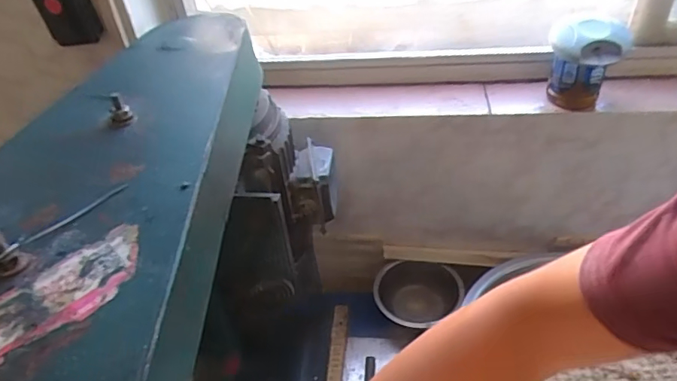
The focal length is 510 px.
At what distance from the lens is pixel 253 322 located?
88.9cm

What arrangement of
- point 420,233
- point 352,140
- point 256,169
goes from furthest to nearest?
point 420,233
point 352,140
point 256,169

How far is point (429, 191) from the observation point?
39.75 inches

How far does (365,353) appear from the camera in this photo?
3.414 feet

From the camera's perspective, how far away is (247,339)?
0.89m

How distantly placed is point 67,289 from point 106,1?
24.35 inches

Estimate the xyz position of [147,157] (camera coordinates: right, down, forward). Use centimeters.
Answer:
(-18.8, -3.2, 50.1)

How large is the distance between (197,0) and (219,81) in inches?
26.78

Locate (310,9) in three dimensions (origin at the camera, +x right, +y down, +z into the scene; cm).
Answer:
(-6.1, -39.0, 109.4)

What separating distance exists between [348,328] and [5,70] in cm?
80.7

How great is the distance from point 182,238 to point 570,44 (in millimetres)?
663

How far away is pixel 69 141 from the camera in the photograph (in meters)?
0.52

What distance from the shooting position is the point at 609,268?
314mm

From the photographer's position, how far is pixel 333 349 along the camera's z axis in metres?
1.01

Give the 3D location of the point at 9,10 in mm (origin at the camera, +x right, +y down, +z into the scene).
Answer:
(-533, -291, 823)

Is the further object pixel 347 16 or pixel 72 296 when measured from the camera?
pixel 347 16

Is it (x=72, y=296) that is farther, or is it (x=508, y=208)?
(x=508, y=208)

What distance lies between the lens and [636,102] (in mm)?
888

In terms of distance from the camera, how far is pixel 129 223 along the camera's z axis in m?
0.44

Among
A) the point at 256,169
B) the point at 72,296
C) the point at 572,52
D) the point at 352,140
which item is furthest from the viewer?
the point at 352,140

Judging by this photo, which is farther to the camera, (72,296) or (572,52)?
(572,52)

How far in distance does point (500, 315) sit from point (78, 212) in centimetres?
36.0

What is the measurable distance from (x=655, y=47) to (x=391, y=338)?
72.9cm
